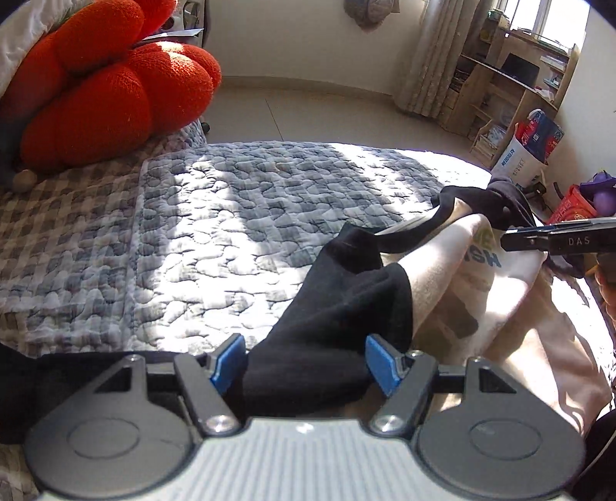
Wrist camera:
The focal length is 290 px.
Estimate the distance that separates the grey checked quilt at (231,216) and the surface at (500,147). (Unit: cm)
About 205.0 centimetres.
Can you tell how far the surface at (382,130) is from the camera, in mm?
About 1595 millimetres.
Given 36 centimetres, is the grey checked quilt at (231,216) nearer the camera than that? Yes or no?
Yes.
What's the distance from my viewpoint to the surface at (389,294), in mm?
About 164 millimetres.
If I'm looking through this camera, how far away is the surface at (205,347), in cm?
About 17.0 centimetres.
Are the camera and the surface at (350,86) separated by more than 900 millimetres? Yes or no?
Yes.
